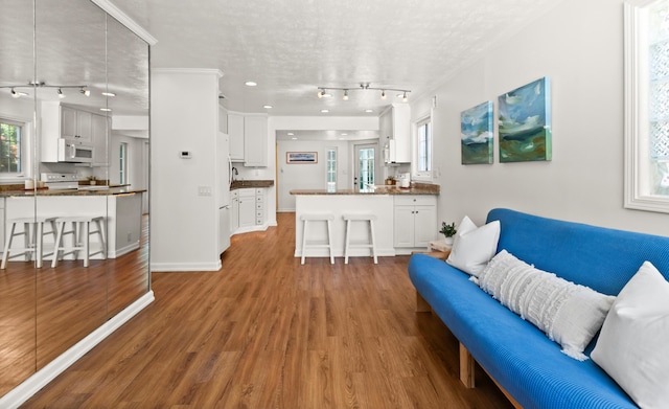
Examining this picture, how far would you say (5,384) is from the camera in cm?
182

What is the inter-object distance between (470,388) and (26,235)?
8.35ft

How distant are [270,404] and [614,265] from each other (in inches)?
71.9

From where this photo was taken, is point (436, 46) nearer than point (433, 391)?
No

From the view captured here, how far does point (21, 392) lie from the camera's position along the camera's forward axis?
1.88 metres

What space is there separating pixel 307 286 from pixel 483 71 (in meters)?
2.90

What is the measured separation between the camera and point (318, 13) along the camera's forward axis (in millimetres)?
2902

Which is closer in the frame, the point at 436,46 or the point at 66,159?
the point at 66,159

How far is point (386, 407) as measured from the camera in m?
1.83

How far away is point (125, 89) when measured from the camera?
9.62 feet

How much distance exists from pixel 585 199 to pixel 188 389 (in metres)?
2.67

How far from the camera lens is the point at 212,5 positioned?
277 centimetres

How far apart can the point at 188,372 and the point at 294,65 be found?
3.35m

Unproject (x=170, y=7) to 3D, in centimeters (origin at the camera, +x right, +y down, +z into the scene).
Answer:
(-126, -151, 282)

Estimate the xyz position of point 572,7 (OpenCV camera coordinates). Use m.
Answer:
(1.61, -1.33, 2.48)

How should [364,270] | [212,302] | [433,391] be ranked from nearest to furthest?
1. [433,391]
2. [212,302]
3. [364,270]

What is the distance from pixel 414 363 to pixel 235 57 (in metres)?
3.43

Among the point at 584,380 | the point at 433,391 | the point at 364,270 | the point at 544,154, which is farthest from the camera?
the point at 364,270

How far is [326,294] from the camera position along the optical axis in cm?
364

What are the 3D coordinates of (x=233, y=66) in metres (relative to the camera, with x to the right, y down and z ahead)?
(-1.18, -1.61, 4.28)

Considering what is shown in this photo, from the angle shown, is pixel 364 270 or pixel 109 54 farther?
pixel 364 270

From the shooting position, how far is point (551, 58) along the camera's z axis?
8.79ft

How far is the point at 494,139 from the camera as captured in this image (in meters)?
3.50
